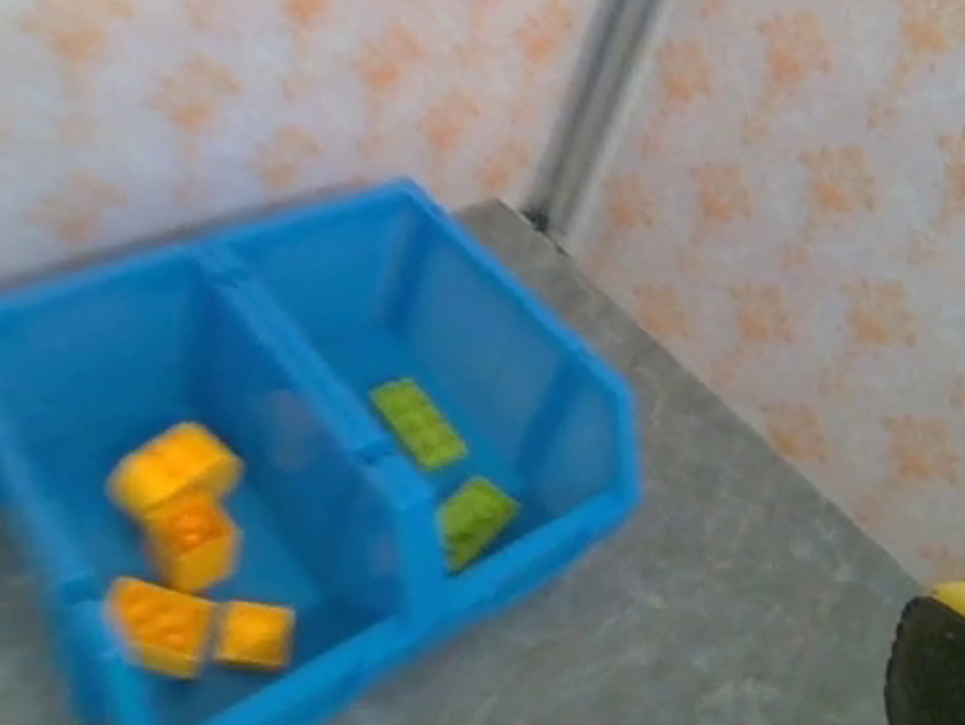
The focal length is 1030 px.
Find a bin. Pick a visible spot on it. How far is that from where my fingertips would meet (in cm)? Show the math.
Where the fingertips would meet: at (395, 629), depth ~ 9.4 cm
Bin: at (532, 540), depth ~ 54.0 cm
Ahead = object depth - fingertip depth = 54.0 - 9.4 = 44.6 cm
Right of the fingertips ~ 7.8 cm
Down from the fingertips ~ 11.9 cm
Straight-line distance = sqrt(ahead**2 + right**2 + down**2) = sqrt(44.6**2 + 7.8**2 + 11.9**2) = 46.8 cm
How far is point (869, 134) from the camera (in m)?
0.658
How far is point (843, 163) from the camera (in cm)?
67.9
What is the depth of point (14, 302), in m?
0.519
